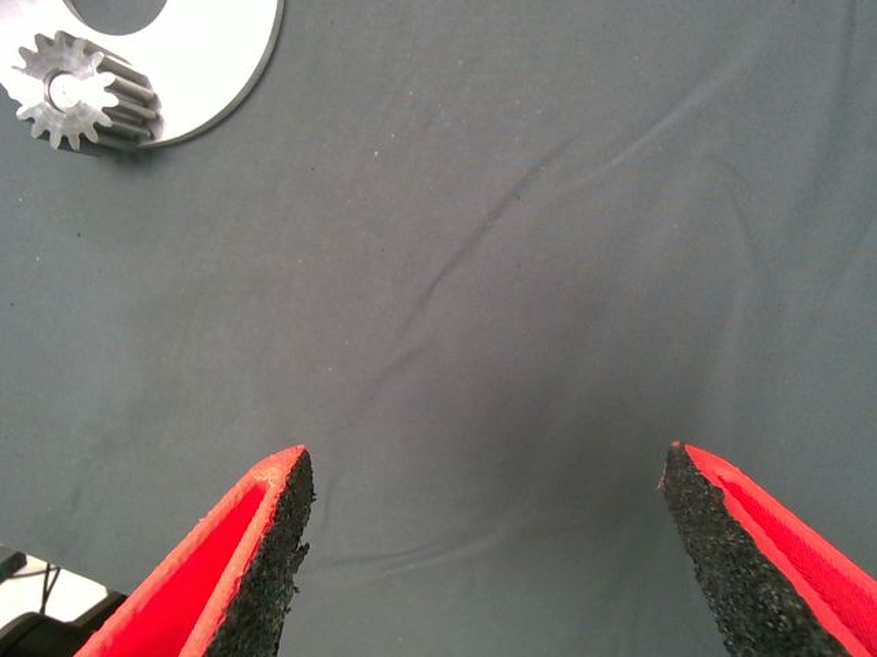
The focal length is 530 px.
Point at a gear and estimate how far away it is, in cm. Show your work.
Location: (87, 92)
Edge pixels: (87, 41), (87, 137)
Apparent size = 137 - 41 = 96 px
Real size ≈ 3.4 cm
Distance = focal length * real size / apparent size = 530 * 3.4 / 96 = 18.8 cm
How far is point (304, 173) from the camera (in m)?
0.230
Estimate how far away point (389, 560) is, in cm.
26.3
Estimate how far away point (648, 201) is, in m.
0.227
